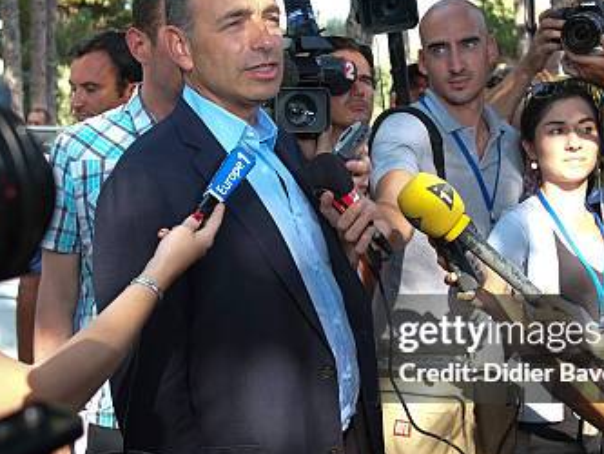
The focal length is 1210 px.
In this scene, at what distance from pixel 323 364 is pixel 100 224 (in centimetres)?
57

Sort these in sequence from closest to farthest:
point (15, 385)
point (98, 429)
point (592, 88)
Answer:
point (15, 385) → point (98, 429) → point (592, 88)

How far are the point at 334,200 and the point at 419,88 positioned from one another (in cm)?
288

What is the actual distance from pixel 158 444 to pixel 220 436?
0.13m

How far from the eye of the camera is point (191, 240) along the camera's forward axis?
234cm

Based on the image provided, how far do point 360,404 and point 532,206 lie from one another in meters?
1.09

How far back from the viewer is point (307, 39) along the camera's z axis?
11.8 ft

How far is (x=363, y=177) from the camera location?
3.33 m

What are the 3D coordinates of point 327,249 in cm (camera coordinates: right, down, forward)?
(6, 5, 283)

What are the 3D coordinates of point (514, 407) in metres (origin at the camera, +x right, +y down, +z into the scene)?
(0.63, 0.54, 3.63)

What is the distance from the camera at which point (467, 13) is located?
4.29 meters

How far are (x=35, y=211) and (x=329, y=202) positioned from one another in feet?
5.69

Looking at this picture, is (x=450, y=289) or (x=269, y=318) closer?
(x=269, y=318)

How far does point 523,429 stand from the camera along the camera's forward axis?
3.72 meters

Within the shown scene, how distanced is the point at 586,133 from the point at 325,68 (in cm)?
86

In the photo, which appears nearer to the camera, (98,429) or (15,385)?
(15,385)

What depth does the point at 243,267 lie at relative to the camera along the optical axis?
8.47ft

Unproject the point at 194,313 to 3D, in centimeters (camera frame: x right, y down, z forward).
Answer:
(-23, 18, 257)

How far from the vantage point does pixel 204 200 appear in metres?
2.46

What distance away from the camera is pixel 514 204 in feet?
13.2

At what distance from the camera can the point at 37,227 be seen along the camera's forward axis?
1120 millimetres

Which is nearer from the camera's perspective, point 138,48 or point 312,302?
point 312,302

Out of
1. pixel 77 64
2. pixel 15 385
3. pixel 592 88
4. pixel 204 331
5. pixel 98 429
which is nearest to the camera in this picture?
pixel 15 385
